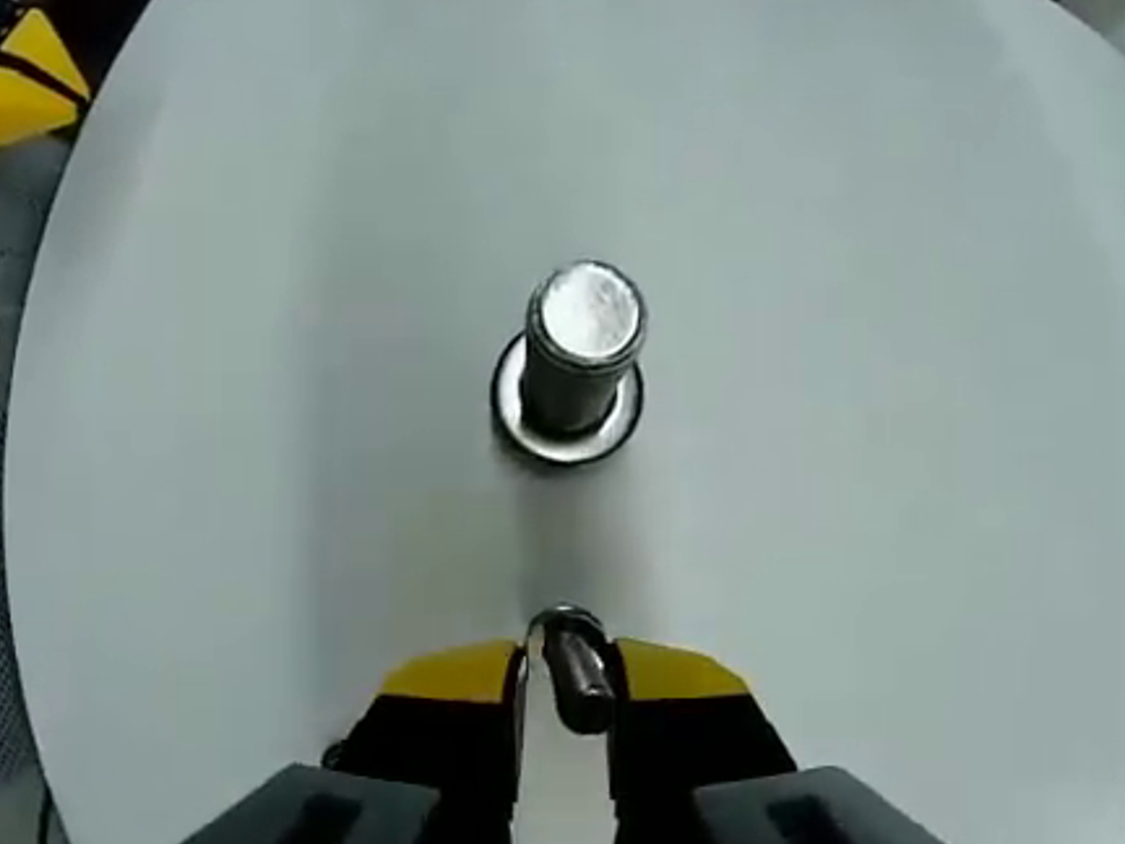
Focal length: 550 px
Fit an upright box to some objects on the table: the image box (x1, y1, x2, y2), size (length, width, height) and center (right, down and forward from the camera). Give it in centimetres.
1. silver metal cylinder: [521, 260, 646, 438], [1.8, 1.8, 6.8], [0.1, -0.8, 11.3] cm

